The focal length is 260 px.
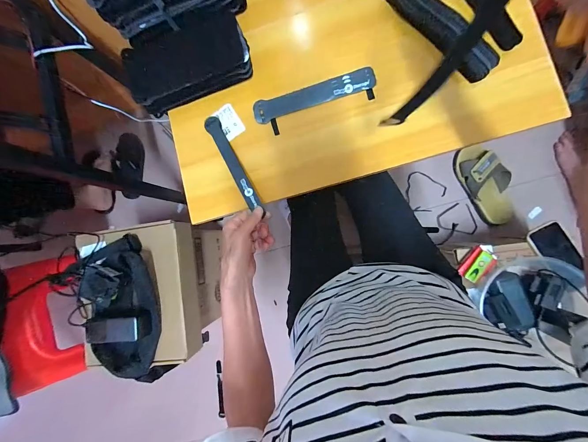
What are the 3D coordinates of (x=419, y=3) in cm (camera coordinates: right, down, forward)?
(18.8, -32.6, 39.7)

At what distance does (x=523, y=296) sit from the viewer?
61.0 centimetres

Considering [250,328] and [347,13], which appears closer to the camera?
[250,328]

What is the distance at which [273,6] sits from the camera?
44.4 cm

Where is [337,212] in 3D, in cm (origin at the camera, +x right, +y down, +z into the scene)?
(9.2, -1.8, 56.3)

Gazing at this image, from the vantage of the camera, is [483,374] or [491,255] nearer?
[483,374]

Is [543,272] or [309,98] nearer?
[309,98]

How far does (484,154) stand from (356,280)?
0.660 m

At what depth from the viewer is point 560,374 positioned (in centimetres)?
19.2

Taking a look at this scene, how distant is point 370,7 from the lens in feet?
1.405

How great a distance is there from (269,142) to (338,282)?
27.1cm

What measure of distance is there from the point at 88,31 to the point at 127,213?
65.1cm

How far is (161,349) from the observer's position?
61.4cm

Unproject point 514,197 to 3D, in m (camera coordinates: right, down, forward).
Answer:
(0.772, -0.083, 0.926)

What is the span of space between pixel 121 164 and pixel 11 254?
0.505m

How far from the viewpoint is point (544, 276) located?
0.604m

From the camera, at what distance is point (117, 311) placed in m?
0.626

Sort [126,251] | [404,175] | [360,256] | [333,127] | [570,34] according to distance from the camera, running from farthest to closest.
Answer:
[404,175], [126,251], [360,256], [333,127], [570,34]

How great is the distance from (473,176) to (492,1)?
506mm

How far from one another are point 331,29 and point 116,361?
814 mm

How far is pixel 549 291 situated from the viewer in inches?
23.08

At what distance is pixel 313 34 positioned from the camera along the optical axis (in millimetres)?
447

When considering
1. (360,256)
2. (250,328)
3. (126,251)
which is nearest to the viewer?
(250,328)
